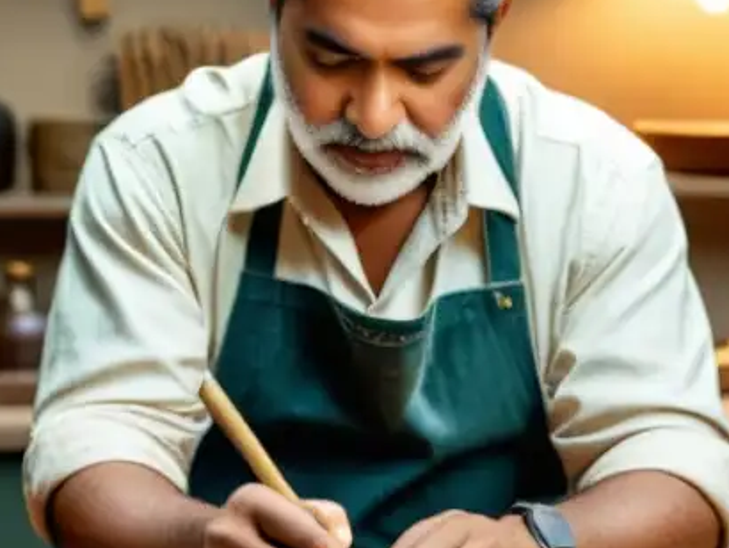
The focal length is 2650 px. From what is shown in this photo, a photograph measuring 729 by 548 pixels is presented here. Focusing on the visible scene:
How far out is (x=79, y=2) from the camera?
5.39 m

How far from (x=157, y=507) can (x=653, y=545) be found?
20.0 inches

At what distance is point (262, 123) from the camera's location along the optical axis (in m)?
3.07

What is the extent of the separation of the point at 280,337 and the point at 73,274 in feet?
0.84

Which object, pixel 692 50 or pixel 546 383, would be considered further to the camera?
pixel 692 50

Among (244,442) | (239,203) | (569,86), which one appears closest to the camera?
(244,442)

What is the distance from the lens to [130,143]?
3.06 metres

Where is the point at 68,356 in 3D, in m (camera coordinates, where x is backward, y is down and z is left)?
(-2.92, 0.09, 0.33)

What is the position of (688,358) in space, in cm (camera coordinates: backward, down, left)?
(-298, 9, -36)

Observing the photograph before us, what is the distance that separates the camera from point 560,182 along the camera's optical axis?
308 centimetres

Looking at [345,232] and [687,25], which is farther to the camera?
[687,25]

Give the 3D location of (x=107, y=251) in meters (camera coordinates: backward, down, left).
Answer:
(-2.98, -0.03, 0.29)

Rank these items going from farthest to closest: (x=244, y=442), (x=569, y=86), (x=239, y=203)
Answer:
(x=569, y=86) > (x=239, y=203) > (x=244, y=442)

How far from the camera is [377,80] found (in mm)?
2755

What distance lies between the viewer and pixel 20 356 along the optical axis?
5.07 meters

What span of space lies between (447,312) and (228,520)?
2.12ft

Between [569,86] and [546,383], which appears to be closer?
[546,383]

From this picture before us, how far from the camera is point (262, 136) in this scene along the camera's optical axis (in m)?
3.05

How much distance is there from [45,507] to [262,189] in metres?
0.46

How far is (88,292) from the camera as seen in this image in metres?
2.96

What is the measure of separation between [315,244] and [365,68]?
361 mm

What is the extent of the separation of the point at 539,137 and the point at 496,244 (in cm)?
14

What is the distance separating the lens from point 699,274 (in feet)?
17.9
